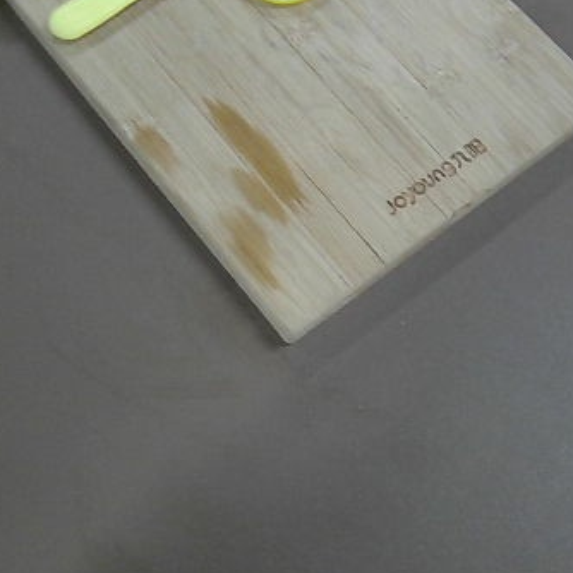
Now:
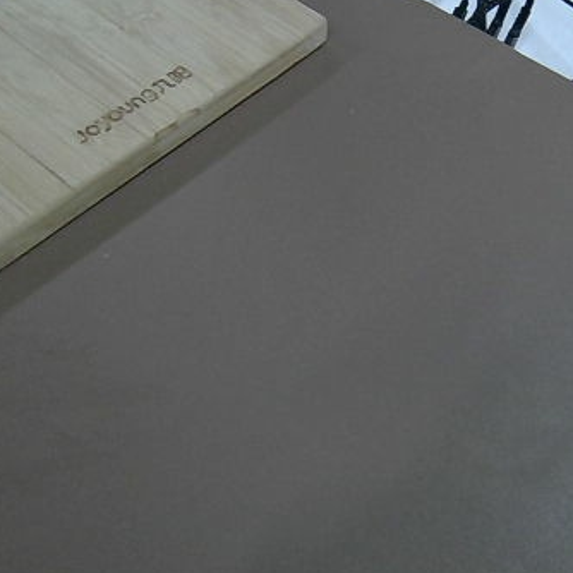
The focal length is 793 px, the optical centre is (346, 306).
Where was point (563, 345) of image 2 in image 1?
out of view
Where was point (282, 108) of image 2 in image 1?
[555, 184]
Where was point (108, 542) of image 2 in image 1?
out of view
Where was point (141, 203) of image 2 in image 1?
[431, 271]
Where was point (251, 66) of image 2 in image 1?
[539, 145]
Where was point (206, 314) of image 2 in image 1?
[483, 392]
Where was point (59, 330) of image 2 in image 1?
[365, 389]
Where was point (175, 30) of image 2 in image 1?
[471, 93]
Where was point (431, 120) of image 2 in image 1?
out of view
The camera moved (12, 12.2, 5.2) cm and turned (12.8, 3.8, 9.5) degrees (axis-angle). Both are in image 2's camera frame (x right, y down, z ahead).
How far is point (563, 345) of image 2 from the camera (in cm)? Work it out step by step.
Match in image 1: out of view, so can't triangulate
Depth by eye ≈ 35.1 cm
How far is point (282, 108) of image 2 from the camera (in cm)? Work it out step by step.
Match in image 1: (555, 184)
Lens distortion: small
Corrected for the turn = (555, 184) rotated by (-12.8, -3.8, -9.5) degrees = (490, 334)
Parallax in y = 334 - 108 = 226 px
Pixels from centre = 334 - 306 = 28 px
Depth = (focal length × move down - pixels from centre × move ahead) / parallax = (793 × 12.2 - 28 × 5.2) / 226 = (9674.6 - 145.6) / 226 = 9529 / 226 = 42.2 cm
